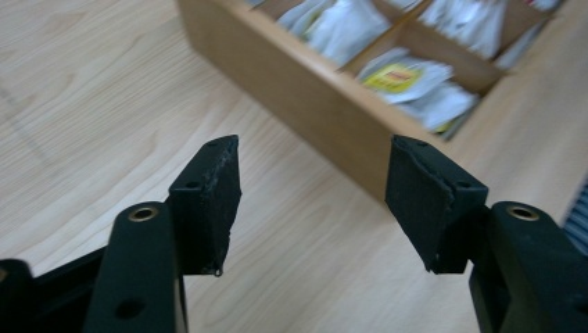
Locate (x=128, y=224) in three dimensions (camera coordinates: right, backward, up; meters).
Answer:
(-0.038, -0.069, -0.013)

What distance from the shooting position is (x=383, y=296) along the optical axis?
184 mm

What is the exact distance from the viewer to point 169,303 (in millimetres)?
50

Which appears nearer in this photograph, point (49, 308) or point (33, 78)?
point (49, 308)

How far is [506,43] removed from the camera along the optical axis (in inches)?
8.52

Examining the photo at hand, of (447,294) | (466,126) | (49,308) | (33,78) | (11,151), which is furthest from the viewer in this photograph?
(33,78)

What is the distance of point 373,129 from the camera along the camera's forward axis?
0.161m

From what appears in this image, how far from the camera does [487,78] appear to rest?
0.589 feet

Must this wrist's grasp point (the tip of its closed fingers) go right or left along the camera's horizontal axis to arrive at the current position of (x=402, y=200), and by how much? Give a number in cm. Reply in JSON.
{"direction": "right", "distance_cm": 3.0}

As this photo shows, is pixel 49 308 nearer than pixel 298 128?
Yes

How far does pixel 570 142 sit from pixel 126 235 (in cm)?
31.8

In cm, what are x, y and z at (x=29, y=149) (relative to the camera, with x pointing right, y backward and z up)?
(-19.1, -21.6, 1.3)

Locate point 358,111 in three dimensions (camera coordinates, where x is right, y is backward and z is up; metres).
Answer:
(0.034, -0.161, 0.029)

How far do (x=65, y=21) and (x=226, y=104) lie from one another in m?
0.181

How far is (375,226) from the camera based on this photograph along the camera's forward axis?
0.664ft

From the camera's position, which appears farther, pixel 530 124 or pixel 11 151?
pixel 530 124

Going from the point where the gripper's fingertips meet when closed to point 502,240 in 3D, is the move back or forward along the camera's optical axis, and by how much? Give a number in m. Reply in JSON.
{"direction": "back", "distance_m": 0.043}

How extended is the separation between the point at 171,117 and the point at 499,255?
0.227 metres

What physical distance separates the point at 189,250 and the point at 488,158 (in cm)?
23.6

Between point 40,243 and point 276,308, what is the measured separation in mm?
154

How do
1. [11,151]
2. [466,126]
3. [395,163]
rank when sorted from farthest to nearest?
1. [11,151]
2. [466,126]
3. [395,163]

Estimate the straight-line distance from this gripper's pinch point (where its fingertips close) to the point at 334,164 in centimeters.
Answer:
11.2

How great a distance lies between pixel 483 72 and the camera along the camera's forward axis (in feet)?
0.589

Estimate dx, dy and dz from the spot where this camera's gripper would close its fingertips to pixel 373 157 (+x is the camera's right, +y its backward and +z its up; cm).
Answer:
(4.2, -7.0, 0.1)

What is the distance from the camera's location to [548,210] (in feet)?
0.707

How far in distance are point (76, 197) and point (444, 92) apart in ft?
0.816

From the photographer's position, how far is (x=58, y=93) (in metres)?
0.239
